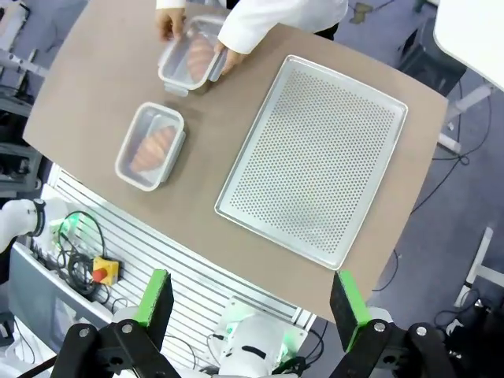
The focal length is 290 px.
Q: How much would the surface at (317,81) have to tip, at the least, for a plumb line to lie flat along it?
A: Around 90°.
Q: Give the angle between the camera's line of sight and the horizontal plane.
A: Around 80°.
